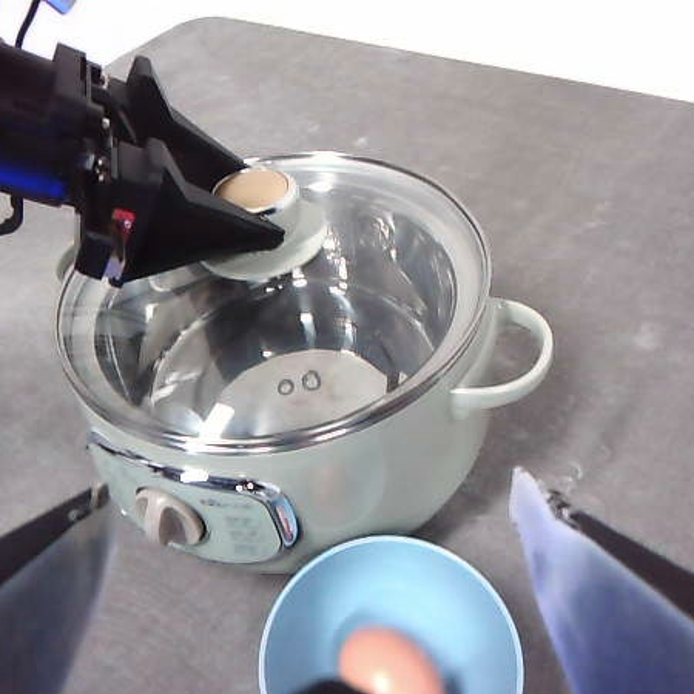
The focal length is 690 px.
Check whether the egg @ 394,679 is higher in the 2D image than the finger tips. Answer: No
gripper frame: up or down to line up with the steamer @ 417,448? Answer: Down
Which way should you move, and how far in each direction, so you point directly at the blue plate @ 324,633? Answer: 0.1 inches to the right / 7.4 inches down
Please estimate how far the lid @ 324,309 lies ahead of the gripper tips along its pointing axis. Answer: 13.8 inches
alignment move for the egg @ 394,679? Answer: 1.4 inches to the right / 7.2 inches down
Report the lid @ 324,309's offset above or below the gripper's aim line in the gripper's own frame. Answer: 2.5 inches down
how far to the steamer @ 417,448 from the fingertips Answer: 8.3 inches
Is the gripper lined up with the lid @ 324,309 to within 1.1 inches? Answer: No
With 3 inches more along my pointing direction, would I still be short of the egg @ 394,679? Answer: Yes
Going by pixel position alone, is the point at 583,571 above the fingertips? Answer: No
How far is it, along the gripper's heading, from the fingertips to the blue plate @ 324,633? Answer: 6.9 inches
